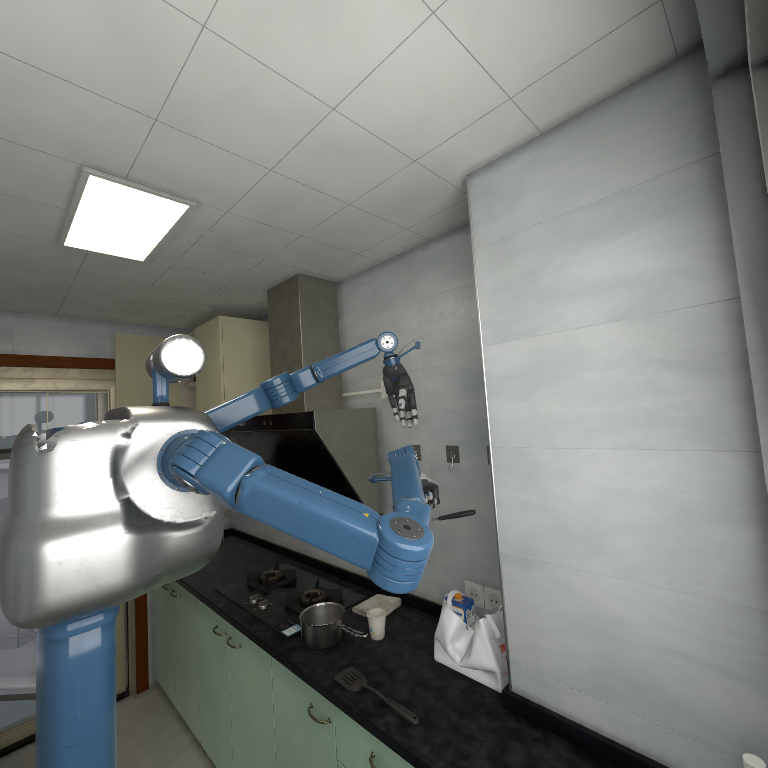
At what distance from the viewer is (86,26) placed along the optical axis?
27.70 inches

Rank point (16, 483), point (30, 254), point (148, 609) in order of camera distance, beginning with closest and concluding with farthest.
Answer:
point (16, 483)
point (30, 254)
point (148, 609)

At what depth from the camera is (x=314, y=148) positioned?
1.061 metres

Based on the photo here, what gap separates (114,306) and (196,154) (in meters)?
1.656

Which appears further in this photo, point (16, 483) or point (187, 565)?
point (187, 565)

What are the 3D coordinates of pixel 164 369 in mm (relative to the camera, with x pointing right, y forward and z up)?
(-552, 978, 36)

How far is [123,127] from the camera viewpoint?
0.944 m

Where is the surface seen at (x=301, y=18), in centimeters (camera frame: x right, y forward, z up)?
(-15.2, 71.4, 67.1)

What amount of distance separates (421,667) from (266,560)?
139.8 centimetres

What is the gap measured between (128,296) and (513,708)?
2.482 metres

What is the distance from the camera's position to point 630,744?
0.902m

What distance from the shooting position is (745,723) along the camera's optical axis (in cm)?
76.5

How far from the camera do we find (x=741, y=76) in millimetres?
673

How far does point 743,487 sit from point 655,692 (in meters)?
0.506

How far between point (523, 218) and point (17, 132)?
50.94 inches

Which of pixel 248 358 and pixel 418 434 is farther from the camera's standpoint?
pixel 248 358

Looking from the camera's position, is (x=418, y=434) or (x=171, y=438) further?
(x=418, y=434)

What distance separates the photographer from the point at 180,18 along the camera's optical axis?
70.0cm

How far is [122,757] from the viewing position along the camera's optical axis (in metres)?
2.017

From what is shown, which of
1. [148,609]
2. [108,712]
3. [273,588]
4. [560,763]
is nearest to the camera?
[108,712]

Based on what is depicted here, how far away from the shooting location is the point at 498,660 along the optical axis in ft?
3.926

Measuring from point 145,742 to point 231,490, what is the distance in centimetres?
239.3

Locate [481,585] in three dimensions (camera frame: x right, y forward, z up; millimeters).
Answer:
(371, 1481, -768)
